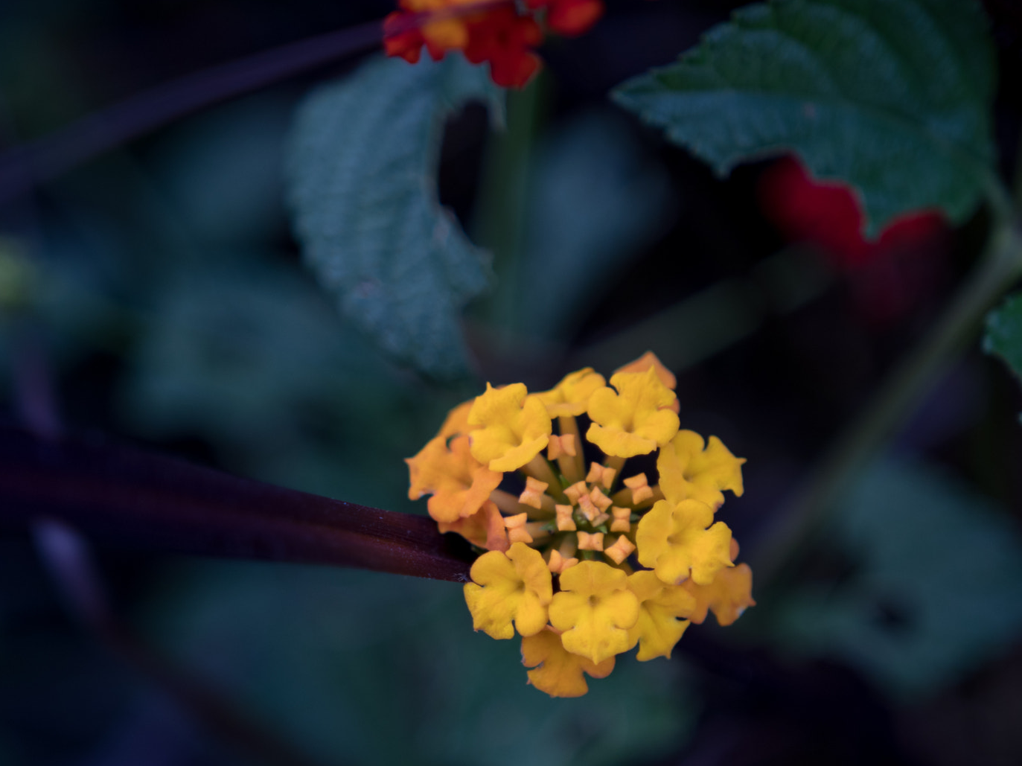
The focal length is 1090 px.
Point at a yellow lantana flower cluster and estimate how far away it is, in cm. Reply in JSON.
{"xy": [586, 520], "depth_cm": 9.6}
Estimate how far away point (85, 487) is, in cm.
7.8
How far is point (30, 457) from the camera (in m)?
0.076
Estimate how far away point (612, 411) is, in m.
0.089
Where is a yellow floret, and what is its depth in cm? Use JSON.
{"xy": [594, 610], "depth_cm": 8.5}
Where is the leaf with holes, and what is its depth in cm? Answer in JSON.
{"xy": [388, 206], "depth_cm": 11.9}
